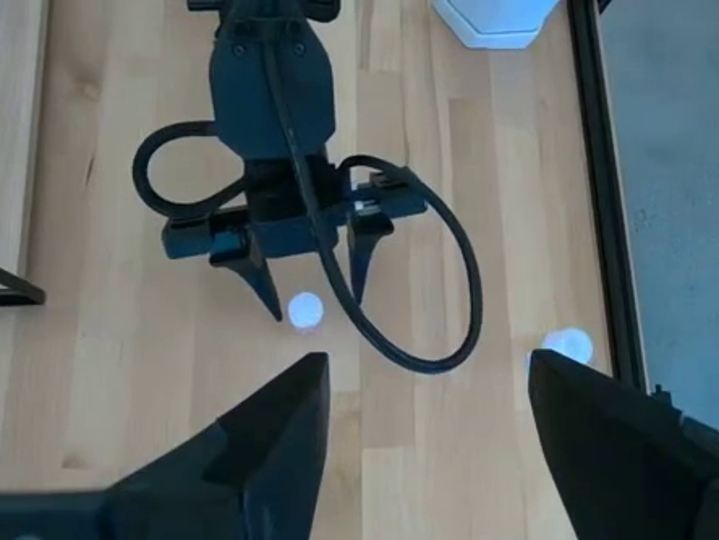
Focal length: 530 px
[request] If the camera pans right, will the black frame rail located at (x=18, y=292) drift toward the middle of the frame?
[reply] no
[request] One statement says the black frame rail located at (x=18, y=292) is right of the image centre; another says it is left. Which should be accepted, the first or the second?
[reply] the second
